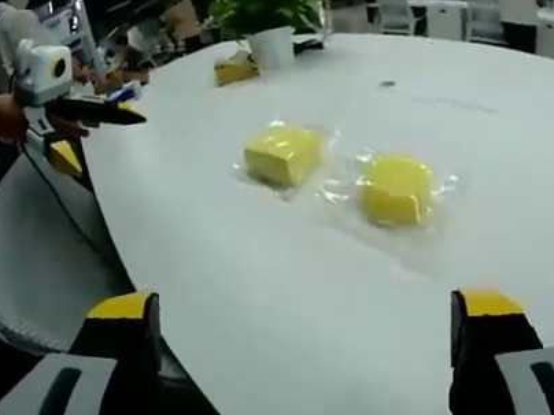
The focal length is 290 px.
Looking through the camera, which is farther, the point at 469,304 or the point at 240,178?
the point at 240,178

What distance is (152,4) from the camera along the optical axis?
14.298ft

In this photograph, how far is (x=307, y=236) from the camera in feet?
0.965

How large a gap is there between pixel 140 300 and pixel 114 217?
0.372m

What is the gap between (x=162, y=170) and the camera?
48.3 centimetres

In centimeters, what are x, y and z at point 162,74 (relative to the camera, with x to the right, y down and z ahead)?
(-65.0, -70.7, 139.2)

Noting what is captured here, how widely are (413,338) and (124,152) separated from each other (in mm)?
660

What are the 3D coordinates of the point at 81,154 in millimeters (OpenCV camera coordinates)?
(-589, -136, 716)

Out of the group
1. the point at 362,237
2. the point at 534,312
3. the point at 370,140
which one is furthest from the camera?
the point at 370,140

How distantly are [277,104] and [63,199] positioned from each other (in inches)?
18.18

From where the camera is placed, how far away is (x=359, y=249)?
0.264 m

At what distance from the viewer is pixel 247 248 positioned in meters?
0.302

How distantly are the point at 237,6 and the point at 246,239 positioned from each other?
746 millimetres

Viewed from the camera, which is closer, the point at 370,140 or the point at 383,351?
the point at 383,351

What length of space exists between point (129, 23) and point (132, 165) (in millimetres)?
5960

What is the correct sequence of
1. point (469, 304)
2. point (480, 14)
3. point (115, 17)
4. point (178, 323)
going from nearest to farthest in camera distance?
point (469, 304) → point (178, 323) → point (480, 14) → point (115, 17)

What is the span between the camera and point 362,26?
14.282 feet

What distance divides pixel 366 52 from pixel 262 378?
91.1cm

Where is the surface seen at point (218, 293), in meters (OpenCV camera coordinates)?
(-0.056, 0.083, 0.265)

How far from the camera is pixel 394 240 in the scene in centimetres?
26.1

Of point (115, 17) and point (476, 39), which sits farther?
point (115, 17)

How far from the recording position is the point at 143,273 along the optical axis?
307 mm

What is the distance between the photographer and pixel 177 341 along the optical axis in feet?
0.760
